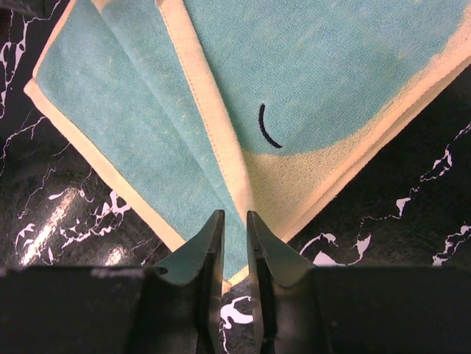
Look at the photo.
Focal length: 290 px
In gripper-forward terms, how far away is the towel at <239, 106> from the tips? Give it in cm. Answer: 7.5 cm
